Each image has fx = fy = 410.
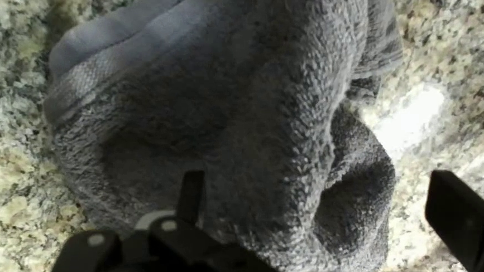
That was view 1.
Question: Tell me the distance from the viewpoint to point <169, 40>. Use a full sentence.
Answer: From where the picture was taken, point <169, 40> is about 0.213 m away.

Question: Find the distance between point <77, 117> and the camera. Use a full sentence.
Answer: Point <77, 117> appears at a camera distance of 0.217 m.

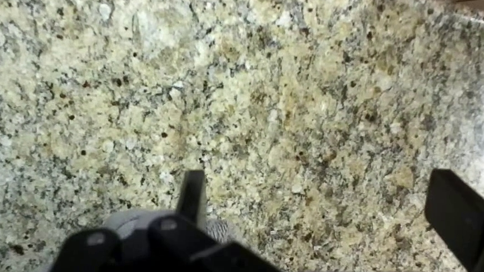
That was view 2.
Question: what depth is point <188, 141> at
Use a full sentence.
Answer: The camera is separated from point <188, 141> by 0.373 m.

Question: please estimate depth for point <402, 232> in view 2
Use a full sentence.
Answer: The image puts point <402, 232> in view 2 at a depth of 0.405 m.

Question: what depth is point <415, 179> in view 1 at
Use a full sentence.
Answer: From where the picture was taken, point <415, 179> in view 1 is about 0.327 m away.

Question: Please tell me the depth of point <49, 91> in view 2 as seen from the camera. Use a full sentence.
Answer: The depth of point <49, 91> in view 2 is 0.356 m.

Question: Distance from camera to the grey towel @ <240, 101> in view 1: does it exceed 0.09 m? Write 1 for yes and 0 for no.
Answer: 1

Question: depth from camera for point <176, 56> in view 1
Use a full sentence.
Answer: The camera is separated from point <176, 56> in view 1 by 0.211 m.

